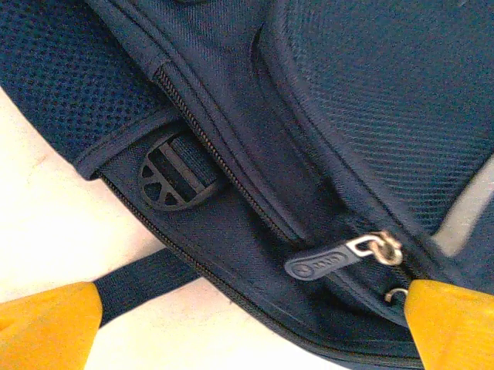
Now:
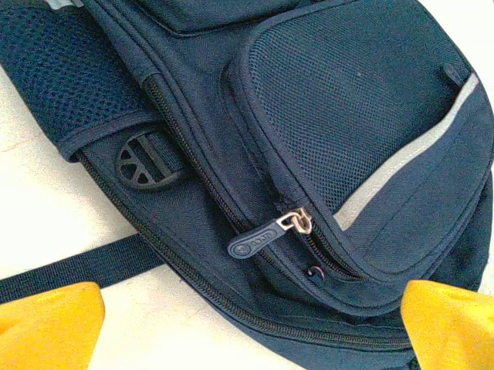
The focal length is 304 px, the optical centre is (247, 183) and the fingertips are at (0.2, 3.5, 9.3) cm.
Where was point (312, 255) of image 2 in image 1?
[396, 279]
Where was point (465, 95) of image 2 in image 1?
out of view
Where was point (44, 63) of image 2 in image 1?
[36, 72]
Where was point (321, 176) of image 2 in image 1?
[408, 181]
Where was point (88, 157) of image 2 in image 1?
[108, 177]
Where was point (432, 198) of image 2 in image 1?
out of view
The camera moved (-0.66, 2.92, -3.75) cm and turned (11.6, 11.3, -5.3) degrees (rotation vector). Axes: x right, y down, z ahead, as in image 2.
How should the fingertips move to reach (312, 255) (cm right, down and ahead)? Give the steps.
Same point in image 1: (396, 279)
Lens distortion: small
Without the rotation = (396, 279) rotated by (-11.6, -11.3, 5.3) degrees = (325, 354)
Shift in y = 354 − 255 = 99 px
Pixels from centre = 354 − 183 = 171 px
Depth = (focal length × move down − pixels from centre × move ahead) ÷ shift = (304 × 2.92 − 171 × (-3.75)) ÷ 99 = (887.68 − (-641.25)) ÷ 99 = 1528.93 ÷ 99 = 15.4 cm
Right of the camera = (x − centre x) × depth ÷ focal length = (312 − 247) × 15.4 ÷ 304 = 3.3 cm
Down from the camera = (y − centre y) × depth ÷ focal length = (255 − 183) × 15.4 ÷ 304 = 3.6 cm
From the fingertips = (right, down, depth) − fingertips = (3.3, 3.6, 15.4) − (0.2, 3.5, 9.3) = (3.1, 0.1, 6.1) cm
If I closed now, would that point be between the fingertips? no
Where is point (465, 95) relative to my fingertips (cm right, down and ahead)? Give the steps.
Same point in image 1: out of view, so can't triangulate
Depth by eye ≈ 22.5 cm
Right of the camera ≈ 16.3 cm
Down from the camera ≈ -6.6 cm
From the fingertips = (right, down, depth) − fingertips = (16.3, -6.6, 22.5) − (0.2, 3.5, 9.3) = (16.1, -10.1, 13.2) cm
If I closed now, would that point be between the fingertips? no
